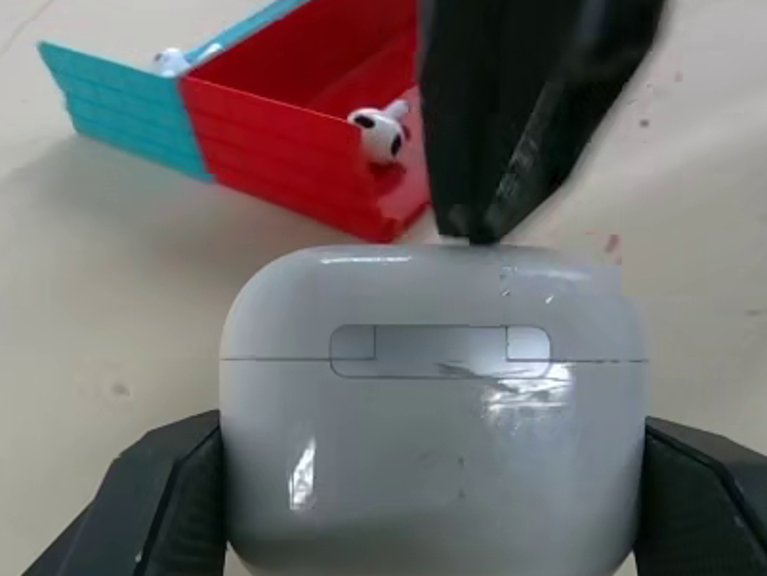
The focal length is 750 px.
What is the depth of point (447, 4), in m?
0.092
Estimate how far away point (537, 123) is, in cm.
9.3
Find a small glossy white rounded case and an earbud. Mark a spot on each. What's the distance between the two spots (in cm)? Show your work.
Small glossy white rounded case: pixel (435, 405), depth: about 8.5 cm
Earbud: pixel (384, 134), depth: about 21.0 cm
Gap across the image: about 7.4 cm
Depth gap = 21.0 - 8.5 = 12.5 cm
Total distance = sqrt(gap across the image^2 + depth gap^2) = sqrt(7.4^2 + 12.5^2) = 14.5 cm
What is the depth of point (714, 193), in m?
0.230
